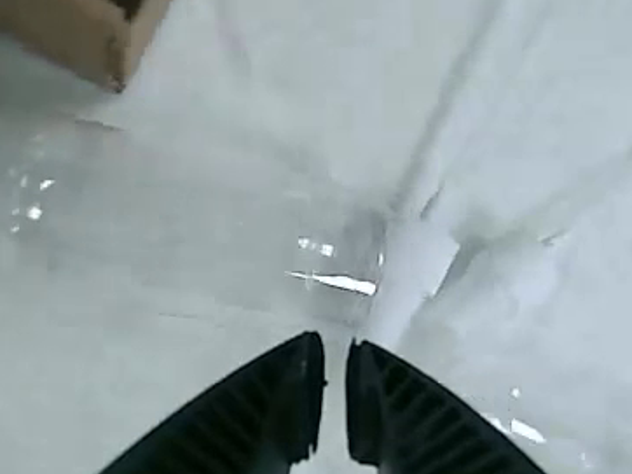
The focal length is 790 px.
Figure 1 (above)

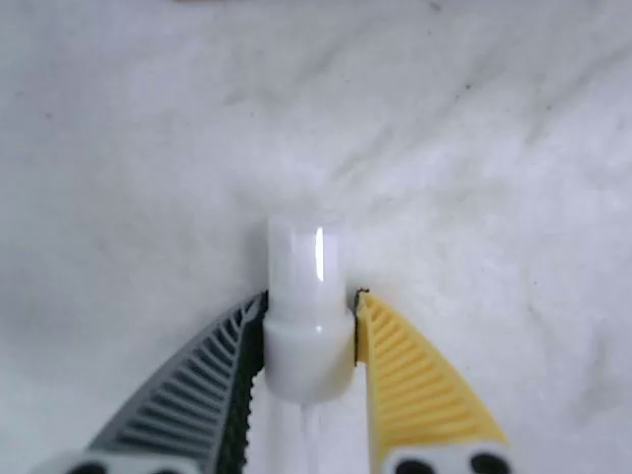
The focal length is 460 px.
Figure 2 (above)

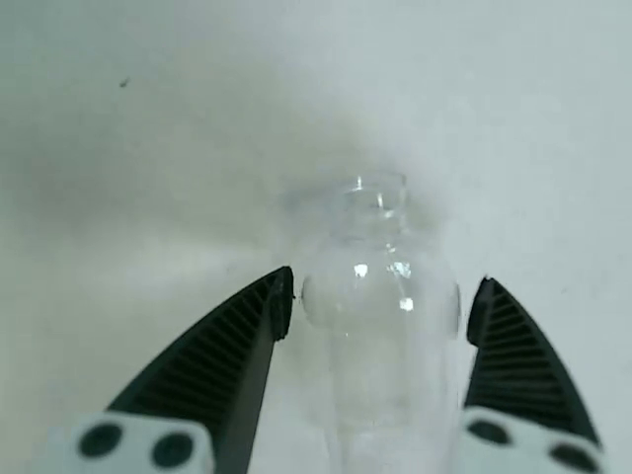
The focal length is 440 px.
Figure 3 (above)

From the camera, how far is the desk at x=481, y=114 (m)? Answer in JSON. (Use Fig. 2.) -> {"result_m": 0.120}
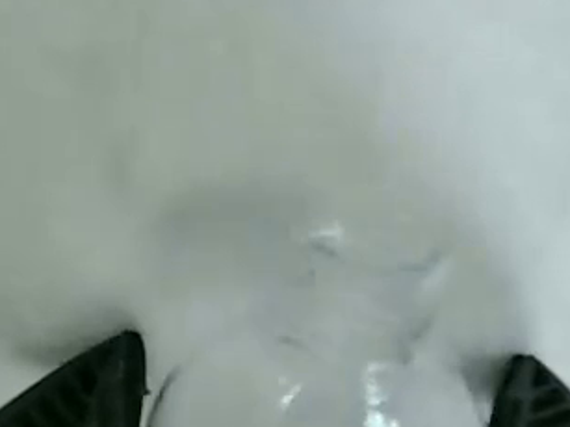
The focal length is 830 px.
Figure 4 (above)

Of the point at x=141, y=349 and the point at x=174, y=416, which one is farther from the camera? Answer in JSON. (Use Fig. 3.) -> {"result": "point at x=141, y=349"}
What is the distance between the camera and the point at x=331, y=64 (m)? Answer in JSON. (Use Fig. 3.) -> {"result_m": 0.126}
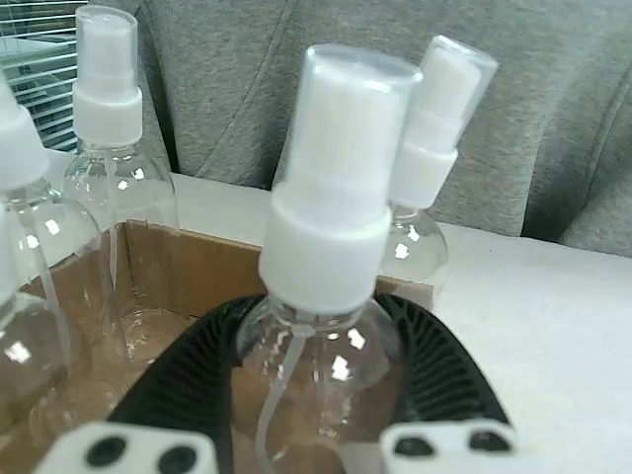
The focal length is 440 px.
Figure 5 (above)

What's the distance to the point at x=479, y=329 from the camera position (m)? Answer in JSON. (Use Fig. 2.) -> {"result_m": 0.133}
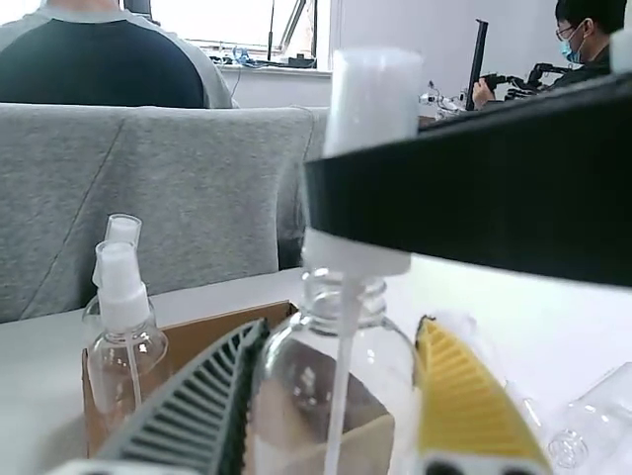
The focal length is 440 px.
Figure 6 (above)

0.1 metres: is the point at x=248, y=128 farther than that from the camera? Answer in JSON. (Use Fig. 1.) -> {"result": true}
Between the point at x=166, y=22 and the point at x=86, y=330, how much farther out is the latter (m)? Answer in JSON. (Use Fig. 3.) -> {"result_m": 0.028}
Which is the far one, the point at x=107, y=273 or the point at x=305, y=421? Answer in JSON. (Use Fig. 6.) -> {"result": "point at x=107, y=273"}
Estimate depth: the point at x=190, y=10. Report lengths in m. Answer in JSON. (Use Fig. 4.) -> {"result_m": 0.122}
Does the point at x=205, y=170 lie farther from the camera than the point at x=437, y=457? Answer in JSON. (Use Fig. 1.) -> {"result": true}
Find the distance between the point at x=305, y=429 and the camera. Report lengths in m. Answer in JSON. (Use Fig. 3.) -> {"result_m": 0.175}
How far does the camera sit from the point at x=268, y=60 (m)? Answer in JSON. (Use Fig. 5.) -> {"result_m": 0.310}
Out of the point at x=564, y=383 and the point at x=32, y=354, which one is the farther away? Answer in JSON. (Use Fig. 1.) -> {"result": "point at x=564, y=383"}
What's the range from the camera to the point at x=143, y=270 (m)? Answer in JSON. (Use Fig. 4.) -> {"result_m": 0.133}
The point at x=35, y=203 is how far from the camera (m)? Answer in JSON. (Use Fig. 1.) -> {"result_m": 0.230}
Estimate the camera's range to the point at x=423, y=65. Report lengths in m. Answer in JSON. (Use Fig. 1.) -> {"result_m": 0.266}
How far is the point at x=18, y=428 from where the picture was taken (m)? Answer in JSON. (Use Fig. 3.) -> {"result_m": 0.157}
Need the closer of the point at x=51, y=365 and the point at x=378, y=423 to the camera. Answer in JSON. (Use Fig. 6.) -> {"result": "point at x=378, y=423"}
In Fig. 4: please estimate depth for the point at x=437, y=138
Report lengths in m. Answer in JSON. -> {"result_m": 0.130}
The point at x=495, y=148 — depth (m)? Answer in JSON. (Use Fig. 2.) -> {"result_m": 0.122}
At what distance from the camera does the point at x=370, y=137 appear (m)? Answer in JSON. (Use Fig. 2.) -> {"result_m": 0.120}
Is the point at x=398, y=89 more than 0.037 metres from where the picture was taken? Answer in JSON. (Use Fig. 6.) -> {"result": true}
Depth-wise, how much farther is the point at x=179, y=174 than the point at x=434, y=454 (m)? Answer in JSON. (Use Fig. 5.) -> {"result_m": 0.329}
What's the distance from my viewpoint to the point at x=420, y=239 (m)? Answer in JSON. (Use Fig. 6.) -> {"result_m": 0.073}
